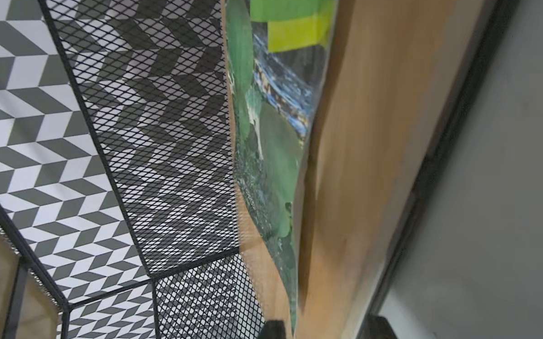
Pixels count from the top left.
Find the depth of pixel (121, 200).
Approximately 363 mm
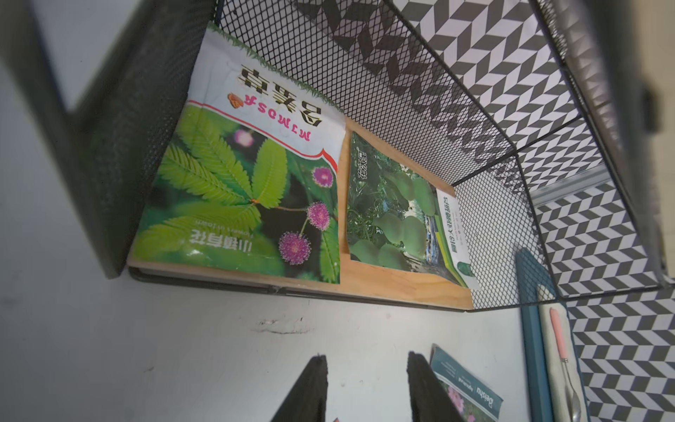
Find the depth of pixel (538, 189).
Approximately 621 mm
